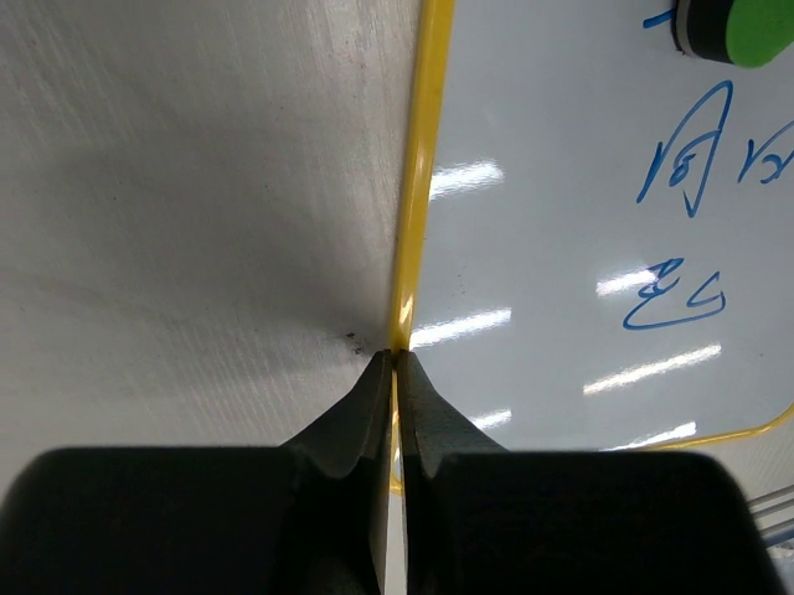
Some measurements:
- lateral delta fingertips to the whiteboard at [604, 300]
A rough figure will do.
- right: 3 inches
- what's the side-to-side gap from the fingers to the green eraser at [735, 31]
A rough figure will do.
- right: 3 inches
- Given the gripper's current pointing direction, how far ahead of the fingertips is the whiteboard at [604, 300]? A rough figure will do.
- approximately 1 inch
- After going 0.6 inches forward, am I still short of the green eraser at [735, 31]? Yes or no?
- yes
